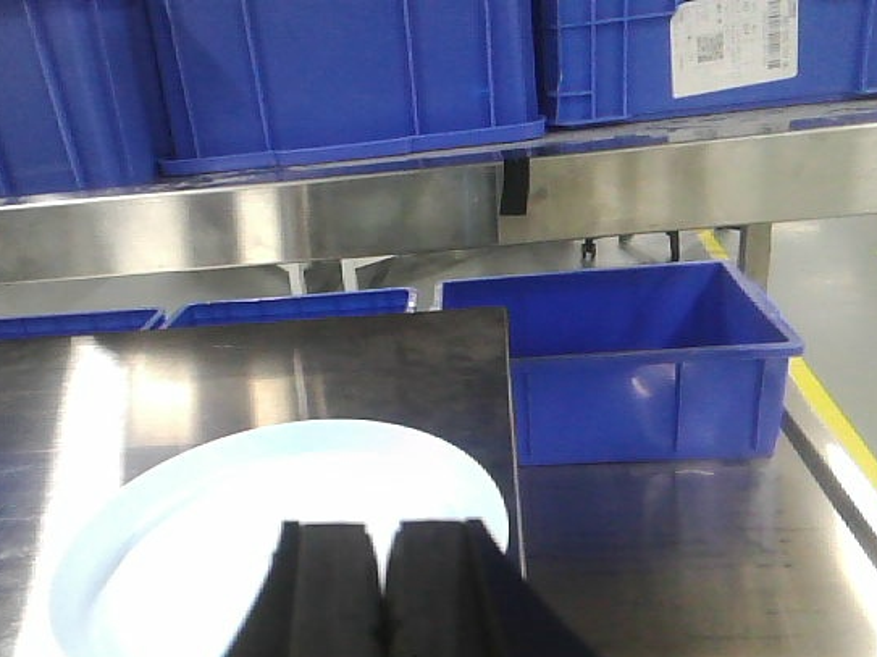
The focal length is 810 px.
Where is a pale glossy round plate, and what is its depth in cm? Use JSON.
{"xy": [157, 581], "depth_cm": 34.7}
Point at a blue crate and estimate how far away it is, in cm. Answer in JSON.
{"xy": [642, 362], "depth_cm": 105.3}
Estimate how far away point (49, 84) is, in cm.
64.5
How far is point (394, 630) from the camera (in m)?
0.093
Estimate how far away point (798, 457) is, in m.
1.080
